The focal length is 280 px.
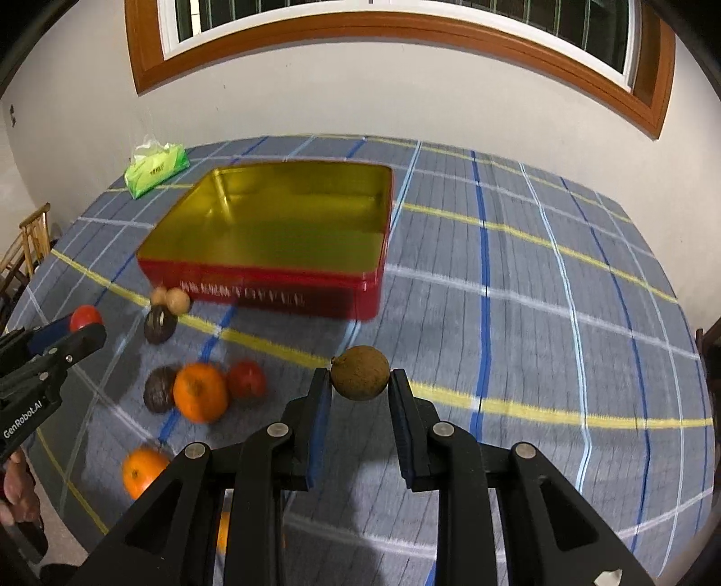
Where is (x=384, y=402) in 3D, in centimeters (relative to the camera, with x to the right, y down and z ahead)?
(1.7, 6.4, 17.8)

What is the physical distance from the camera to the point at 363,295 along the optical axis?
0.628ft

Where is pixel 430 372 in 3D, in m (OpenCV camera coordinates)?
(0.050, 0.047, 0.190)

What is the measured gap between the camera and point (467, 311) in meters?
0.223

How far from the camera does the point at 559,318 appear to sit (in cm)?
21.9

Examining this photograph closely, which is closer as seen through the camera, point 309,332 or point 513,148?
point 309,332

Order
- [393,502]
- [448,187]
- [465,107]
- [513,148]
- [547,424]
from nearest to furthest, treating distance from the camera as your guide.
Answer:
[393,502] → [547,424] → [448,187] → [465,107] → [513,148]

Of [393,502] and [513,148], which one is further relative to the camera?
[513,148]

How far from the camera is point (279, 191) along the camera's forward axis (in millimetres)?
325

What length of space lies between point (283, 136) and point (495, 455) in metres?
0.615

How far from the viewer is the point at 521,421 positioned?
6.46 inches

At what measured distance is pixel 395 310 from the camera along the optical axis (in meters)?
0.223

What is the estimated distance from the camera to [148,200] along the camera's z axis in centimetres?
36.6

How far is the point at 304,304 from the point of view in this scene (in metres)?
0.208

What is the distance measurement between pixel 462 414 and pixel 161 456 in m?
0.210

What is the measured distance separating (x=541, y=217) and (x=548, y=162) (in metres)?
0.346

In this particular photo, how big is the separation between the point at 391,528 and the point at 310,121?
29.31 inches
